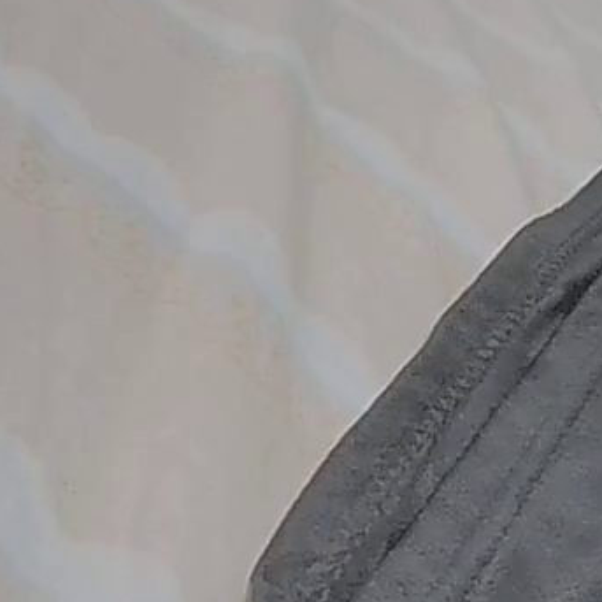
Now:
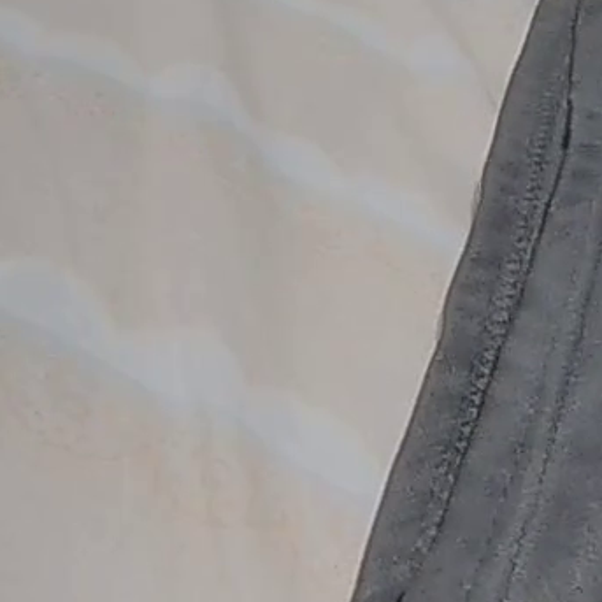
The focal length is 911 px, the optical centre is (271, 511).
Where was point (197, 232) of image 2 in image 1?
[188, 429]
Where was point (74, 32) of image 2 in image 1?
[125, 140]
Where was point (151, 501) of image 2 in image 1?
out of view
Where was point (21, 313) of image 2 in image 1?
out of view
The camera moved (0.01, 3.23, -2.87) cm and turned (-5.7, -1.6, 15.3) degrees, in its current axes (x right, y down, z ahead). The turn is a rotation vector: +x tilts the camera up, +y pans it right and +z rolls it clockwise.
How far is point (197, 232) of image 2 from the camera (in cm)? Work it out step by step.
Same point in image 1: (188, 429)
Lens distortion: too large to triangulate
Depth by eye ~ 18.6 cm
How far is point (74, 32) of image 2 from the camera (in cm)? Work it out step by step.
Same point in image 1: (125, 140)
Lens distortion: too large to triangulate
Depth by eye ~ 21.5 cm
